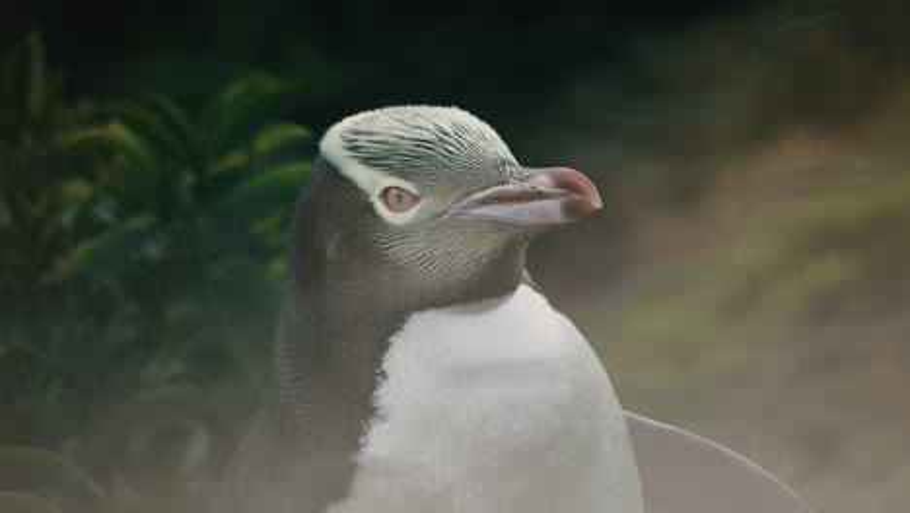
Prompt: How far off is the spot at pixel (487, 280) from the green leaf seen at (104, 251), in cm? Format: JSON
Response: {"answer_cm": 32.7}

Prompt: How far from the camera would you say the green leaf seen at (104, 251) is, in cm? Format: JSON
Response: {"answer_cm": 112.3}

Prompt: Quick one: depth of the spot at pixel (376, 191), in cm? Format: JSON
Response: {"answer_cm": 85.8}

